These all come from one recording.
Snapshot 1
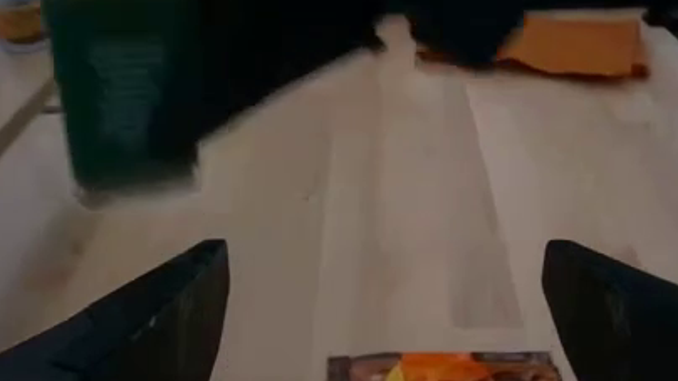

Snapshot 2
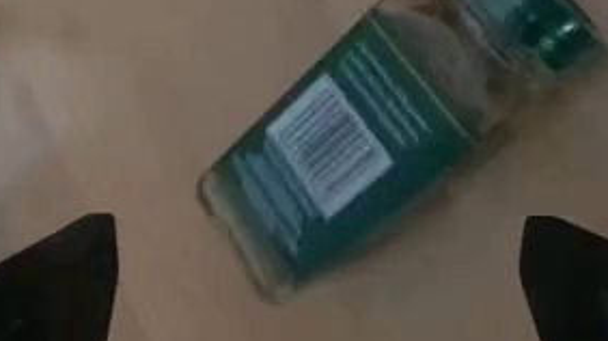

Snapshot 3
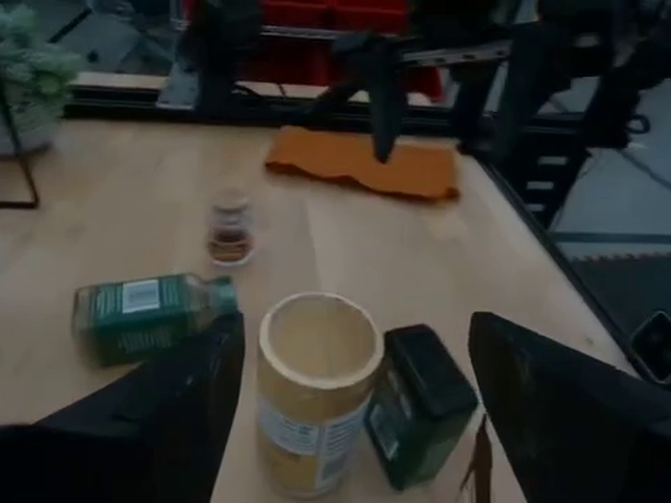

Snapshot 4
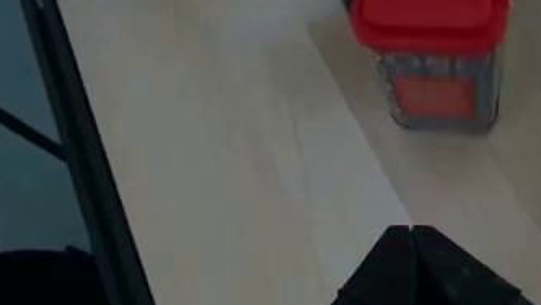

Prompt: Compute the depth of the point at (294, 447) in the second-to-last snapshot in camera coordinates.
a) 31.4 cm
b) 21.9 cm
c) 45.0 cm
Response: b) 21.9 cm

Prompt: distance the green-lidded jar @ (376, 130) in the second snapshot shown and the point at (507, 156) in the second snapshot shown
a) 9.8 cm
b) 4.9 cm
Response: b) 4.9 cm

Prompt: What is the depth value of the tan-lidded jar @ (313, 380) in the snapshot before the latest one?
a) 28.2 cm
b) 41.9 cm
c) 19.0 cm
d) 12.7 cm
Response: c) 19.0 cm

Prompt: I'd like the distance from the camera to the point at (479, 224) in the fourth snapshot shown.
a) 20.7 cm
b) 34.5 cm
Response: a) 20.7 cm

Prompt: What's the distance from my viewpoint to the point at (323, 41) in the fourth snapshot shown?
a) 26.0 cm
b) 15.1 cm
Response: a) 26.0 cm

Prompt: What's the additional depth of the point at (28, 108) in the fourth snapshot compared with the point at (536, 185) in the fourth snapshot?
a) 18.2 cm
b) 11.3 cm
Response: b) 11.3 cm

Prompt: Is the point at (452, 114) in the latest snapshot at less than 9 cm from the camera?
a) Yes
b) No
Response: b) No

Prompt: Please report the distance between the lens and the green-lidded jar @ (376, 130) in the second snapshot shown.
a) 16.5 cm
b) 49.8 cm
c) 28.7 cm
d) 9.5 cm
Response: a) 16.5 cm

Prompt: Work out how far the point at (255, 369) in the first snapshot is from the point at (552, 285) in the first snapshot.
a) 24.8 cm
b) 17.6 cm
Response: a) 24.8 cm

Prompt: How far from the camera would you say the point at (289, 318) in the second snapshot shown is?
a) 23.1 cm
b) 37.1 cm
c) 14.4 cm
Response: a) 23.1 cm

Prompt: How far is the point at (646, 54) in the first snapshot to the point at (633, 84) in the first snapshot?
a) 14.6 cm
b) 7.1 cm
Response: b) 7.1 cm

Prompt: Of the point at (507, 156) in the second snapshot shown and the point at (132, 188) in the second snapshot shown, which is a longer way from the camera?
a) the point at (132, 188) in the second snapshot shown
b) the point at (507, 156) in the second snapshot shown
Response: a) the point at (132, 188) in the second snapshot shown

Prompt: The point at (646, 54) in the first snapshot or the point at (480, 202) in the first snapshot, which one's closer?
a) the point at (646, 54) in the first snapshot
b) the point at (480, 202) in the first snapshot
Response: b) the point at (480, 202) in the first snapshot

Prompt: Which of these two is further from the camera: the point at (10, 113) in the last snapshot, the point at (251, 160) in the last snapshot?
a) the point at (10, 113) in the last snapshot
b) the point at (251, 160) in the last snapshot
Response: a) the point at (10, 113) in the last snapshot

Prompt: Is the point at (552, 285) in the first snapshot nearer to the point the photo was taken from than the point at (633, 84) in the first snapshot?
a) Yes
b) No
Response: a) Yes

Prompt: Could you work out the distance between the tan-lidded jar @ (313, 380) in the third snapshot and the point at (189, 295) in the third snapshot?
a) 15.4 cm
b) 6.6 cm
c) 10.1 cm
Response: a) 15.4 cm

